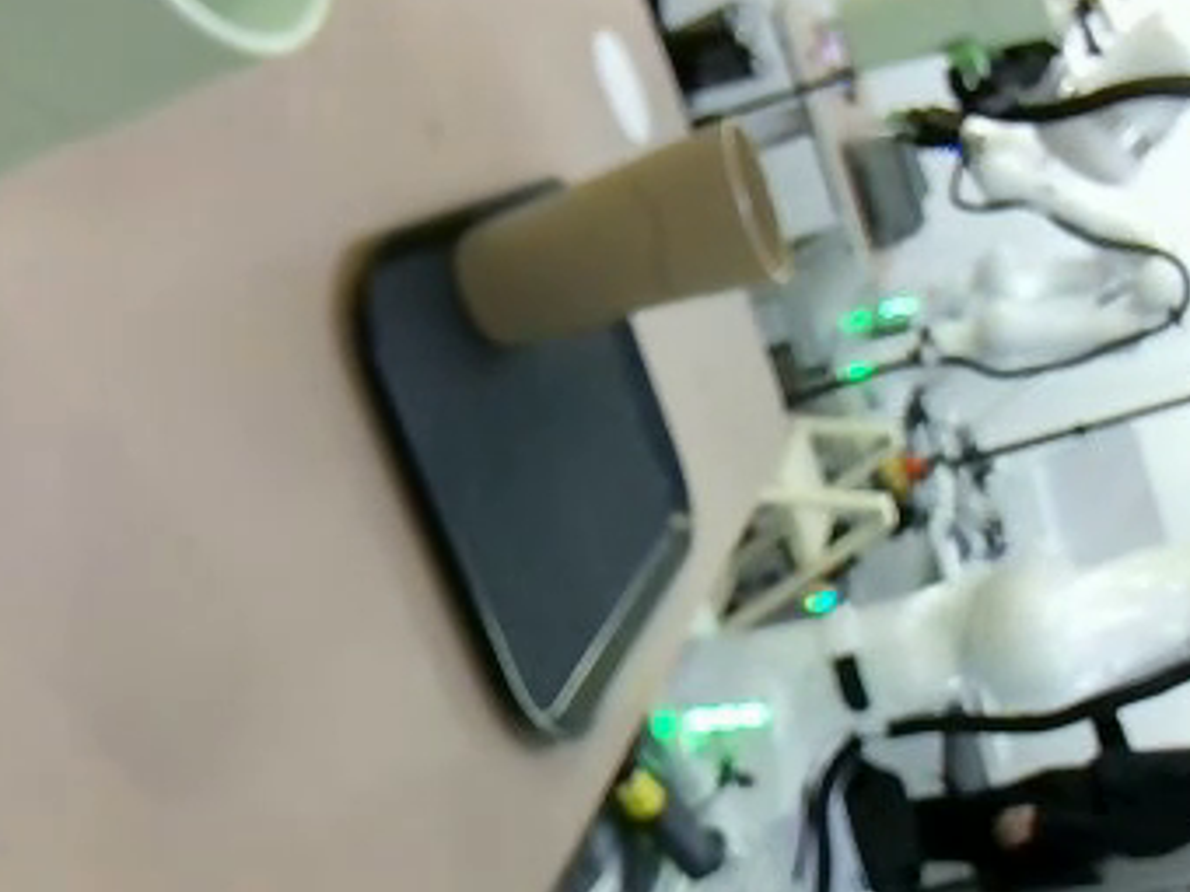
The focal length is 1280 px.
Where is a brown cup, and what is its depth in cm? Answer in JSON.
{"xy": [677, 222], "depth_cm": 59.3}
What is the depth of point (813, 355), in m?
2.575
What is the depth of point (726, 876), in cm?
118.2
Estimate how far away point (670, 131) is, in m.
1.141
